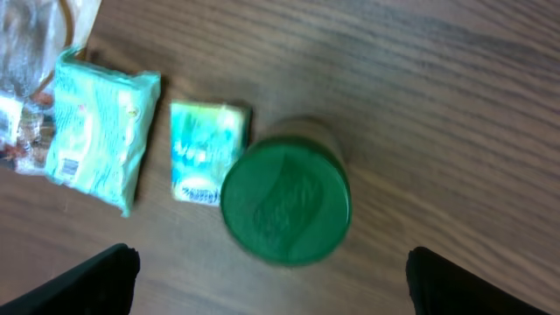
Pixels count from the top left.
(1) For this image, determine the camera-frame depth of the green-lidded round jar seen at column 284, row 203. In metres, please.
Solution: 0.137 metres
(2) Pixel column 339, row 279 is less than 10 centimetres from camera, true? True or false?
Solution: false
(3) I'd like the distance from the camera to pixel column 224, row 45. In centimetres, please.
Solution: 20.4 centimetres
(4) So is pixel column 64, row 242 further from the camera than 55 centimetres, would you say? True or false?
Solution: false
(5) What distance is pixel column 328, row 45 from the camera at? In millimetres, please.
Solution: 193 millimetres
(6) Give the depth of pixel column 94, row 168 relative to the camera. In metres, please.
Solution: 0.226 metres
